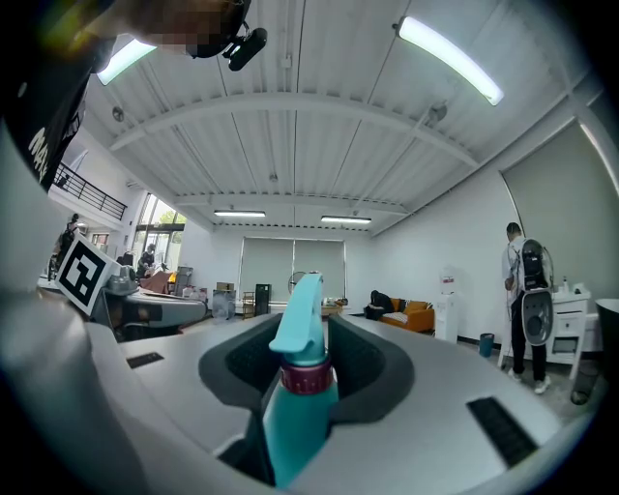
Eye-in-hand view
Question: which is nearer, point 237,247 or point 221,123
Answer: point 221,123

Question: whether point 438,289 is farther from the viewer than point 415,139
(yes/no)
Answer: yes

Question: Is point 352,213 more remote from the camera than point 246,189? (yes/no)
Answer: yes

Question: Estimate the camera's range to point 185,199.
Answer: around 8.5 ft

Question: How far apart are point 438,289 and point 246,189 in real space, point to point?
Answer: around 14.0 ft

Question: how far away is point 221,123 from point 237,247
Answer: around 12.2 ft

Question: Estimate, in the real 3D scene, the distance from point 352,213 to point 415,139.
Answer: around 7.5 ft

